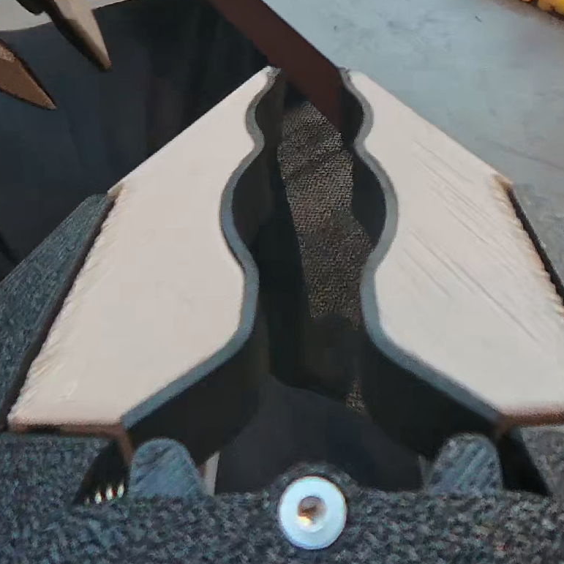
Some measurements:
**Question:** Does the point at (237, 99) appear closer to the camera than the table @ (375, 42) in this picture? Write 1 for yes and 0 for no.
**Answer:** 1

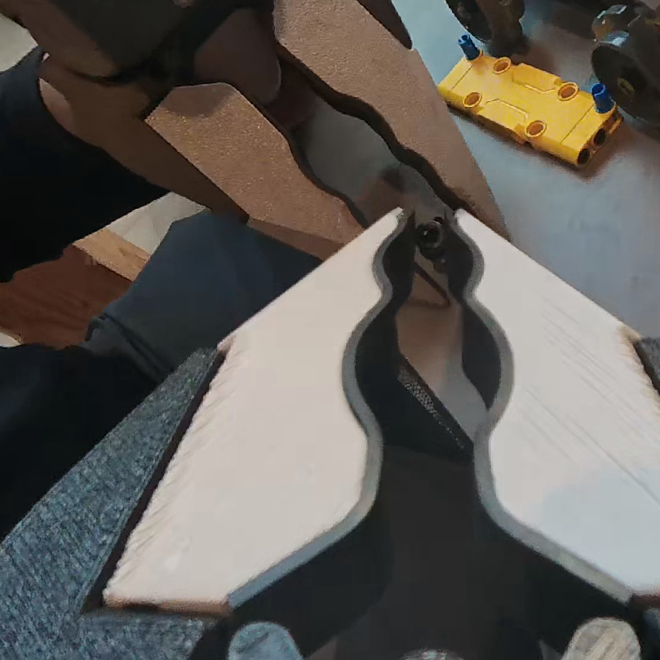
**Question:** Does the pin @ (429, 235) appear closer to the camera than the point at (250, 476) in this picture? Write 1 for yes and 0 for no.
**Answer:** 0

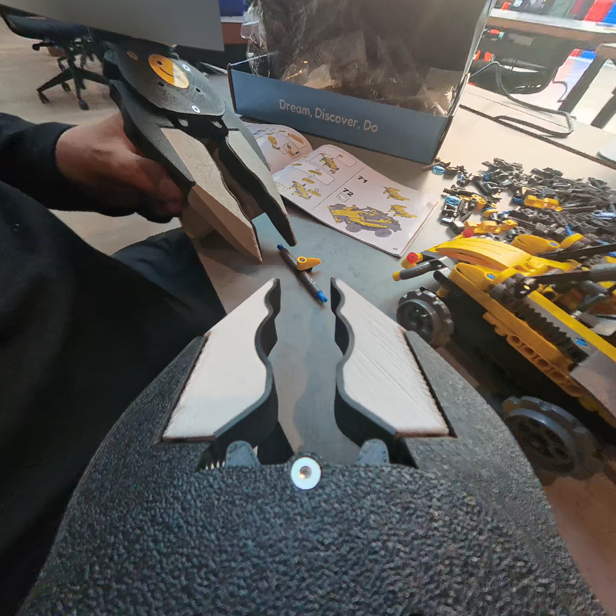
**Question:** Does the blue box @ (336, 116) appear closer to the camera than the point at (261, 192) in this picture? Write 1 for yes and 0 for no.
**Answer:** 0

